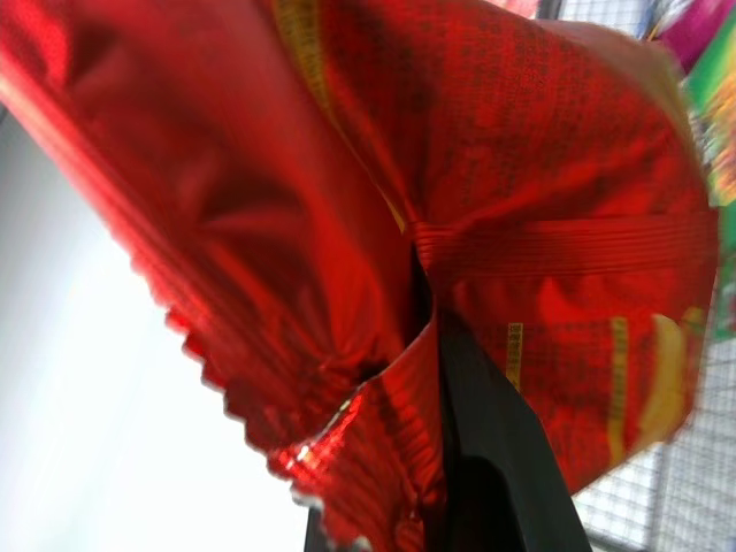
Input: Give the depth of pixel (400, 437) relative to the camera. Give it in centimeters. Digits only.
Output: 6.3
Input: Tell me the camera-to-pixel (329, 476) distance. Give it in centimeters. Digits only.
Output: 6.0
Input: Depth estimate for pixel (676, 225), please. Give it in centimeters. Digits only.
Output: 10.9
